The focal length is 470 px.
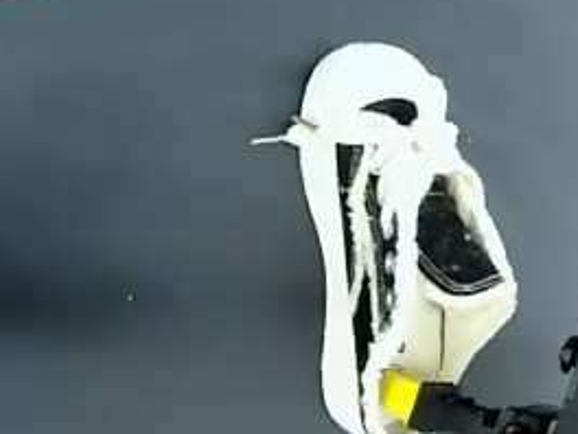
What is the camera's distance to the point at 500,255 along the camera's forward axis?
22.8 cm

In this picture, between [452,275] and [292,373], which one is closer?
[452,275]

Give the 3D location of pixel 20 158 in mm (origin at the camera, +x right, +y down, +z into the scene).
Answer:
(-155, -39, 238)

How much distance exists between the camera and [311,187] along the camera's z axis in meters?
0.29

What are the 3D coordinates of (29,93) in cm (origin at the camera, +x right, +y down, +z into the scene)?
(-15.2, -7.9, 23.9)

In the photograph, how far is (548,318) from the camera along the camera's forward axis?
0.38m

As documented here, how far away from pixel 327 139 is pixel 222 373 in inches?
6.15

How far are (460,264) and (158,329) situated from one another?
0.17 m

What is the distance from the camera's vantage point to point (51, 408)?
238 millimetres

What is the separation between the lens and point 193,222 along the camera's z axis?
0.893 feet

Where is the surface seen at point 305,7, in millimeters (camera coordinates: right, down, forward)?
(12, -147, 301)

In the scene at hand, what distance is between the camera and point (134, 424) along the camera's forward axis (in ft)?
0.84

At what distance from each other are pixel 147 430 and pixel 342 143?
0.21m

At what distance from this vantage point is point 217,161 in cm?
27.8

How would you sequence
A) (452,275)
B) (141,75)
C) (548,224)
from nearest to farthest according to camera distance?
(452,275), (141,75), (548,224)

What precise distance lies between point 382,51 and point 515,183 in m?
0.18

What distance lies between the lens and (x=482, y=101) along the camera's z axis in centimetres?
35.3

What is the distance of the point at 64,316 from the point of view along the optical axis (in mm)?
244

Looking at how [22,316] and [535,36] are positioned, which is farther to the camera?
[535,36]

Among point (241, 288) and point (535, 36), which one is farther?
point (535, 36)

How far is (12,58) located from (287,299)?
233 mm

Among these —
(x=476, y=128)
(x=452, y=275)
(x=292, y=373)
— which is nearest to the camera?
(x=452, y=275)

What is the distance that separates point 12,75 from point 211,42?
0.12 metres
